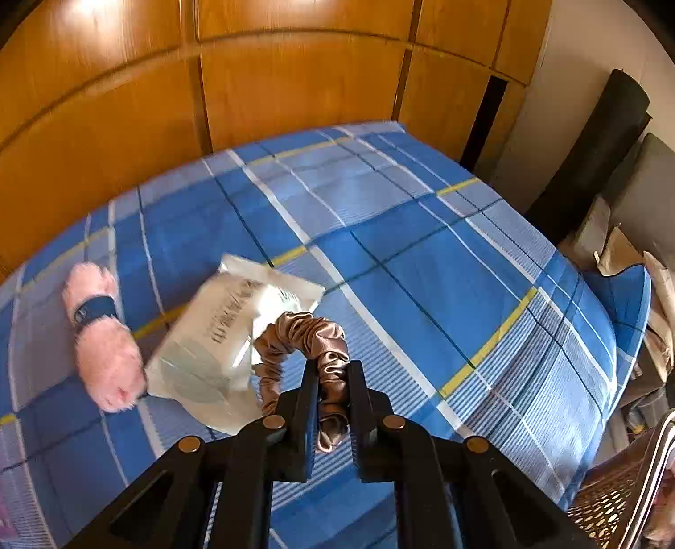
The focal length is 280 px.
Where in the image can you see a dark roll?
[593,148]

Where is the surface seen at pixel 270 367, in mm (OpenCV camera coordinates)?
(-33, 46, 128)

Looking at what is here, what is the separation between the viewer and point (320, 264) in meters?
0.223

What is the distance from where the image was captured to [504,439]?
138 mm

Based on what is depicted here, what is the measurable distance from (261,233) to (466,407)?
21.8cm

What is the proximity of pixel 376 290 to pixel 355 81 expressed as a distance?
39.5 cm

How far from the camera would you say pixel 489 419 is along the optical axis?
14.9 cm

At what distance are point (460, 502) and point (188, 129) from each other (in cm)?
42.9

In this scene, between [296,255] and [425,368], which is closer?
[425,368]

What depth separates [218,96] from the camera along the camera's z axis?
0.289 metres

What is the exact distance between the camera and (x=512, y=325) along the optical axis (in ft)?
0.655

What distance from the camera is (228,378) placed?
123 mm

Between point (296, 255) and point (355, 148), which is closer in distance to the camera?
point (296, 255)

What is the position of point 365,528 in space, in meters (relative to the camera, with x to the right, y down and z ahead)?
(0.017, 0.141, 0.104)

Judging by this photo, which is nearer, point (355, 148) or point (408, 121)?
point (355, 148)

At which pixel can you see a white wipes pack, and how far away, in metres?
(222, 340), 0.132 metres

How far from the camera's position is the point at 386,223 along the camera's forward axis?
26.1 cm

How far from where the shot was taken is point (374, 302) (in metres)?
0.205

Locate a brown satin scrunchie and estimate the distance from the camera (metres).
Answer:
(303, 334), 0.117 metres

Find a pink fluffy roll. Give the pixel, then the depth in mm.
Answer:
(101, 340), 130 mm

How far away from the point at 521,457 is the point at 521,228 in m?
0.265
